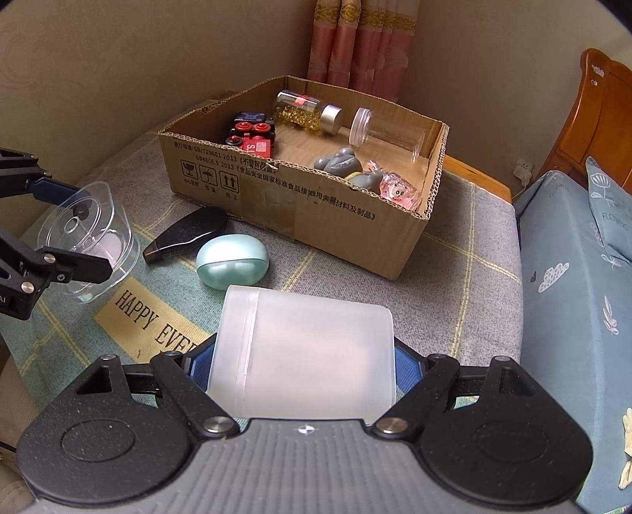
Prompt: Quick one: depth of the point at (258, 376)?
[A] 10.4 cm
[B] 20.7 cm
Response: A

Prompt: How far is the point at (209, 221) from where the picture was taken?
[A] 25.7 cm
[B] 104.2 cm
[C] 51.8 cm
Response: A

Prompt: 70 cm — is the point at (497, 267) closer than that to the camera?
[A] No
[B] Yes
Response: B

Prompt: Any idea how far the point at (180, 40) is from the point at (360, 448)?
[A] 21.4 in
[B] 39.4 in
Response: A

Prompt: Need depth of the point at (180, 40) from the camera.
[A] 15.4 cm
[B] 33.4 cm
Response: B

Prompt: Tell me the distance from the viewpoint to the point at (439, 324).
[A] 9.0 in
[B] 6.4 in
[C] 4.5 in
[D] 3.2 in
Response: A

